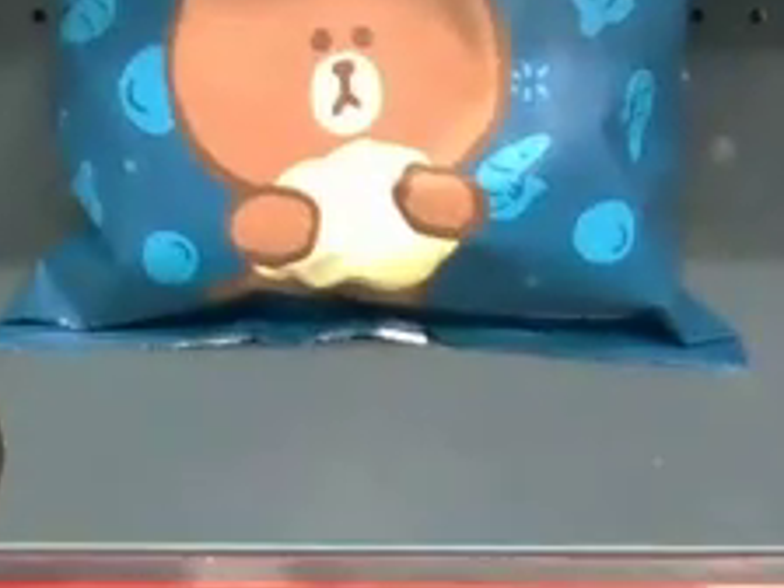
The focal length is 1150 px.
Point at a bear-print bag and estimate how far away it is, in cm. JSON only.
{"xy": [376, 15], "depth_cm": 27.7}
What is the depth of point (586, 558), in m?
0.27
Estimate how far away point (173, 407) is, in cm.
30.7
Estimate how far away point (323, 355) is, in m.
0.32
